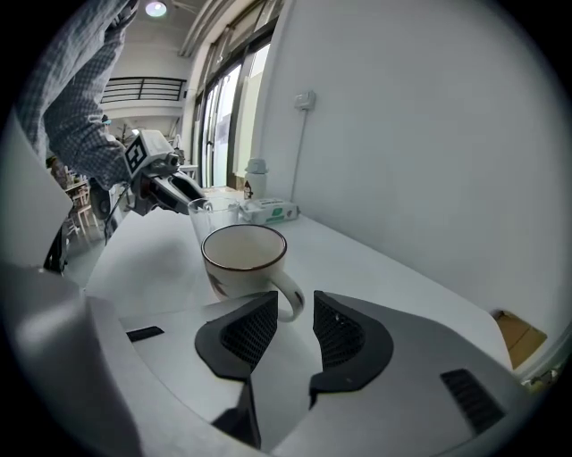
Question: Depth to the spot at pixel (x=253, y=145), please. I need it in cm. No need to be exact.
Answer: Roughly 75 cm.

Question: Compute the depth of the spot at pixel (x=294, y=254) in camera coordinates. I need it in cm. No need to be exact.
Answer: I'd say 28 cm.

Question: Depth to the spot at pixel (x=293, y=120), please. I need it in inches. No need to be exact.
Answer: Its depth is about 22 in.

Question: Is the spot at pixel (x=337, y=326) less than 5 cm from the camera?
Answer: Nope

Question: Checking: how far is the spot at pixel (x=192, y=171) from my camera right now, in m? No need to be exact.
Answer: Looks like 2.69 m.

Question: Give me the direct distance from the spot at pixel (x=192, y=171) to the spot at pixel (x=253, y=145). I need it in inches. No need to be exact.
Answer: That's roughly 117 in.

